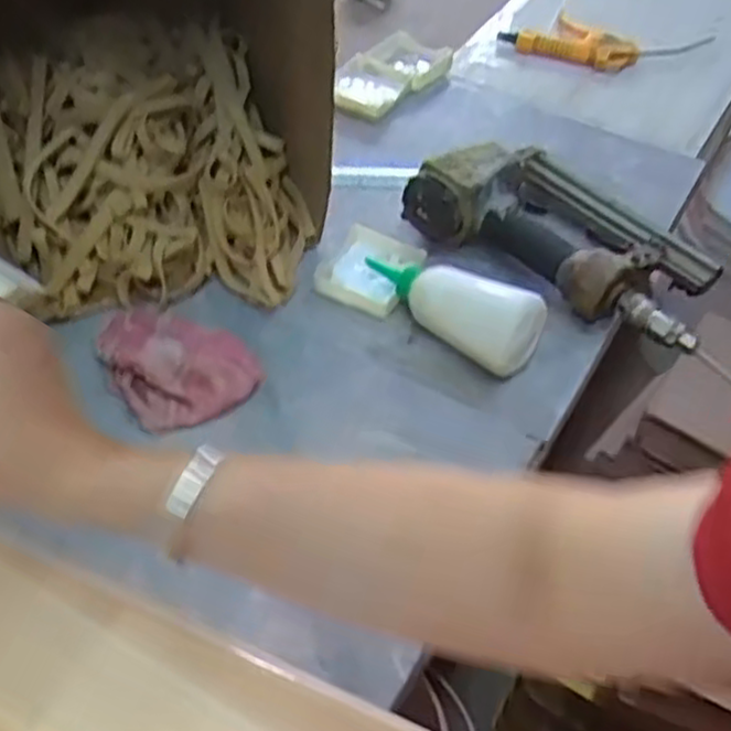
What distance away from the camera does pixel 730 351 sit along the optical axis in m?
0.901

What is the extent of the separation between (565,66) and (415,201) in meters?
0.361

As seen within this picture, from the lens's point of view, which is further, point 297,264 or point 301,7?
point 297,264

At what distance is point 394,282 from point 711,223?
2.625ft

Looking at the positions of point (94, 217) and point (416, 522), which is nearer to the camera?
point (416, 522)

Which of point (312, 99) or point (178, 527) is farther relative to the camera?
point (312, 99)

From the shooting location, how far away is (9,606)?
0.483m

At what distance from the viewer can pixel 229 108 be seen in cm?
69.1

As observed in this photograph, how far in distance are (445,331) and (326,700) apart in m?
0.293

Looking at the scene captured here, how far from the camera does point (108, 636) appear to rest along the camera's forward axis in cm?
46.8

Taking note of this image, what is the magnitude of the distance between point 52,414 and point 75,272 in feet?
1.053

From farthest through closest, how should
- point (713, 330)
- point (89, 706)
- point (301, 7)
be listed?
1. point (713, 330)
2. point (301, 7)
3. point (89, 706)

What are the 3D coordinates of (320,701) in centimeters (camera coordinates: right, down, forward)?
(-2.6, 19.0, 45.5)

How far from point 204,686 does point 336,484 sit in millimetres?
169

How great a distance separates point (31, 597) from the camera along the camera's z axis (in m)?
0.486

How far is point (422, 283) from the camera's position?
62.2 centimetres

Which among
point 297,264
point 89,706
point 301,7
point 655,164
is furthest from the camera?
point 655,164

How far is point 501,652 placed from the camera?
0.359m

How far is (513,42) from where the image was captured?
96.2 centimetres

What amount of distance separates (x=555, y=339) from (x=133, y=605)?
37.6cm

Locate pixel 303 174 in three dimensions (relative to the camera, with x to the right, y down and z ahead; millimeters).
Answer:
(-53, -162, 701)

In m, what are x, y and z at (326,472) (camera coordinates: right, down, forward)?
(-0.018, 0.050, 0.379)

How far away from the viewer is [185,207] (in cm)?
67.6
